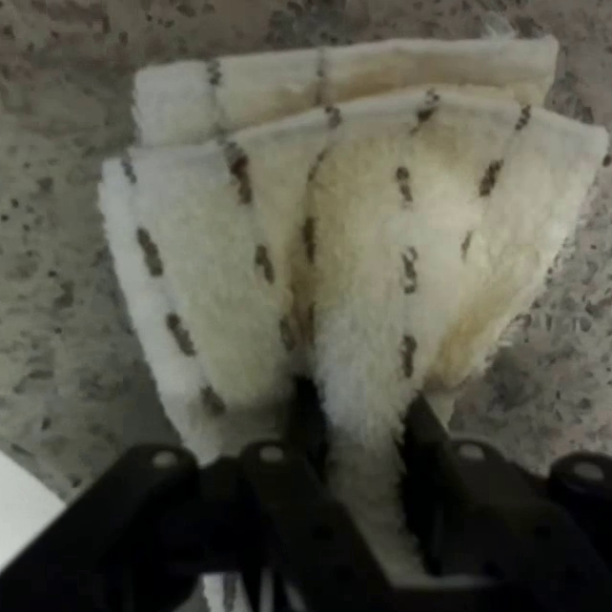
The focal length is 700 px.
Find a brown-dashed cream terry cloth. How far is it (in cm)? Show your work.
Pixel: (343, 193)
Edges: (119, 156), (507, 325)
Span in pixels = √((507 − 119)² + (325 − 156)²) = 423 px
Actual span ≈ 9.0 cm
Depth = focal length × actual span / span in pixels = 700 × 9.0 / 423 = 14.9 cm
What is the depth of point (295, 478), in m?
0.112
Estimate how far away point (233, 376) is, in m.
0.151
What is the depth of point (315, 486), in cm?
10.8
